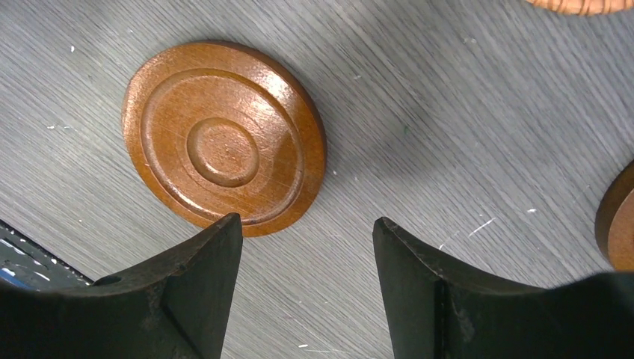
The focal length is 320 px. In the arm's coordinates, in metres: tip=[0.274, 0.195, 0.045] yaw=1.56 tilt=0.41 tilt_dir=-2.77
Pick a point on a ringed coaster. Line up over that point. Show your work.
Ringed coaster: pixel (225, 137)
Spot straight below the gripper: (314, 195)
Gap right in the image ≈ -0.048 m
Gap up in the image ≈ 0.027 m
Image right, in the arm's axes = (cos(yaw), sin(yaw)) = (cos(1.56), sin(1.56)) = (0.011, 1.000)
Image up, in the arm's axes = (-sin(yaw), cos(yaw)) = (-1.000, 0.011)
Move = gap right × image right + gap up × image up = -0.048 × (0.011, 1.000) + 0.027 × (-1.000, 0.011) = (-0.028, -0.048) m
Goal = tip + move = (0.274, 0.195) + (-0.028, -0.048) = (0.246, 0.147) m
Length of the move = √((-0.028)² + (-0.048)²) = 0.056 m
Lined up to begin with (within 0.02 m)? 0.056 ≥ 0.02, so no
